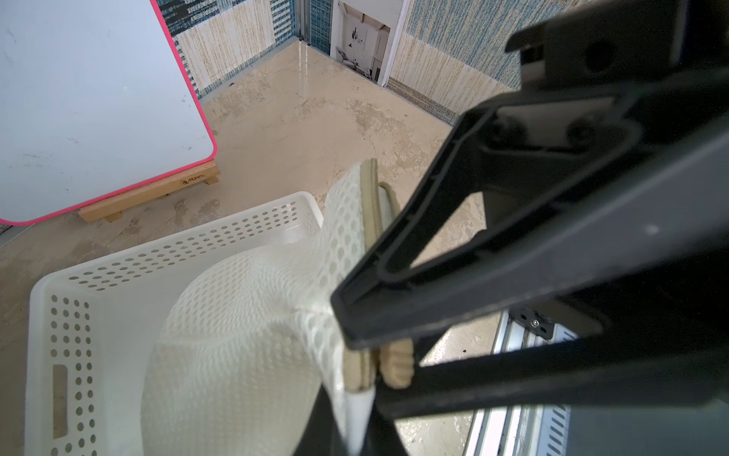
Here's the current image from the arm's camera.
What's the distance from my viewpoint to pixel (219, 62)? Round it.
about 57 centimetres
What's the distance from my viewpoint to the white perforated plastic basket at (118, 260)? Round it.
about 31 centimetres
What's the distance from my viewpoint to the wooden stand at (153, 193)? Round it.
about 38 centimetres
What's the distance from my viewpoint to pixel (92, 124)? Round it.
about 30 centimetres
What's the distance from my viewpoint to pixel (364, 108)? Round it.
about 62 centimetres
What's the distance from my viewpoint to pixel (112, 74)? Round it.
about 28 centimetres
